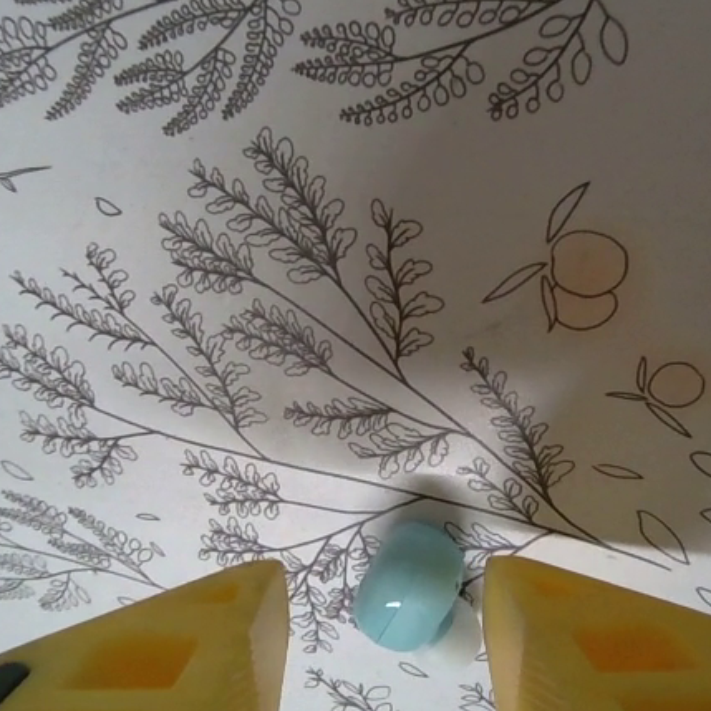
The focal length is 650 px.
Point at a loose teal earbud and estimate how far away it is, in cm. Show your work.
Location: (410, 579)
Edge pixels: (384, 647), (441, 527)
Span in the image = sqrt((441 - 384)**2 + (647 - 527)**2) = 133 px
Real span ~ 2.2 cm
Depth = focal length * real span / span in the image = 650 * 2.2 / 133 = 10.8 cm
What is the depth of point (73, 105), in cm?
9.0
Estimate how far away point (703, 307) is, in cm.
7.9
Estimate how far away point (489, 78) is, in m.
0.075
